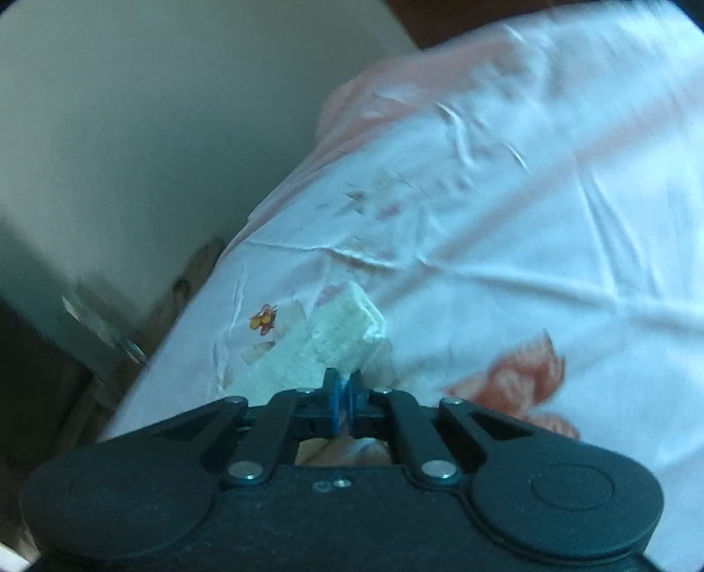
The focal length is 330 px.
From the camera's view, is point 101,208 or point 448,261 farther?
point 101,208

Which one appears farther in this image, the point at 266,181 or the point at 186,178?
the point at 266,181

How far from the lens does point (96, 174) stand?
73.3 cm

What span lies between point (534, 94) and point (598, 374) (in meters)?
0.221

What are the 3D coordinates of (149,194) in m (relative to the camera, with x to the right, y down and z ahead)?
(-0.614, -0.333, 0.848)

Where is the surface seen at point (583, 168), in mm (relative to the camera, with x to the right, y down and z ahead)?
(126, -70, 128)

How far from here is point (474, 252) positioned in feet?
0.499

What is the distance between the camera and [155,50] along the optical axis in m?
0.689

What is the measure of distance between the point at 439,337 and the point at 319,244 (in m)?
0.158

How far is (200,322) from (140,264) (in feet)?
2.406

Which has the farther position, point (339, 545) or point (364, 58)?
point (364, 58)

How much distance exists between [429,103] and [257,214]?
273mm

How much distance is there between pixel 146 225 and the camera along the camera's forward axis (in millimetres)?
870

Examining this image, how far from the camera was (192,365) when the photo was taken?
0.979ft

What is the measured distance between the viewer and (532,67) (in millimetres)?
198

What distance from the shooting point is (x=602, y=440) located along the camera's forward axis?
0.226 ft

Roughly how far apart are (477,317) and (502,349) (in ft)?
0.068

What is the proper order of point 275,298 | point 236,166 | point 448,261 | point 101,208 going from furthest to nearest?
1. point 236,166
2. point 101,208
3. point 275,298
4. point 448,261

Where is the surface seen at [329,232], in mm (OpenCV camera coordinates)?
(-14, -57, 269)

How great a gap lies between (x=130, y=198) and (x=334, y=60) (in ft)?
2.913

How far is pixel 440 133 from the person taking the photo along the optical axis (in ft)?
0.827

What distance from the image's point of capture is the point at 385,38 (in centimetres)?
105.1

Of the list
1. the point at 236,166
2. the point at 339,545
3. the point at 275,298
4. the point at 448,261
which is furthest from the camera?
the point at 236,166
